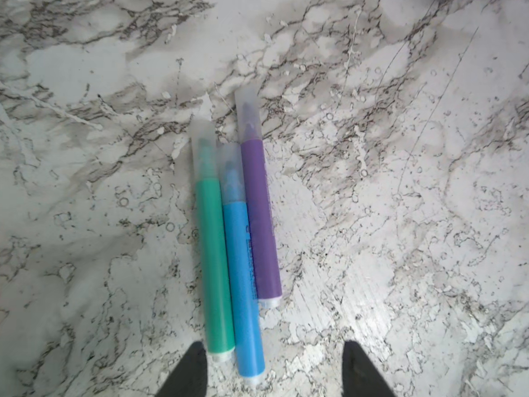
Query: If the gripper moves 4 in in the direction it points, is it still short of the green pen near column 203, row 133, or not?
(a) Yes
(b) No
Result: (a)
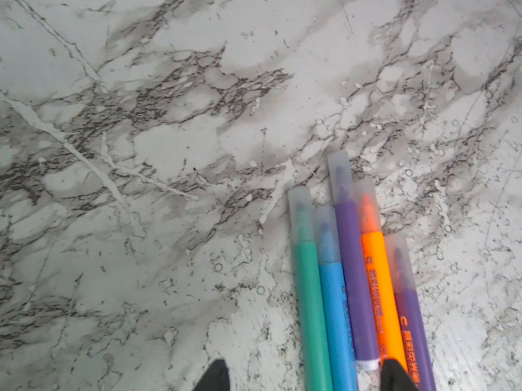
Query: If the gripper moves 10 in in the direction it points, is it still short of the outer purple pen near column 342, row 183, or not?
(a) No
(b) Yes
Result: (a)
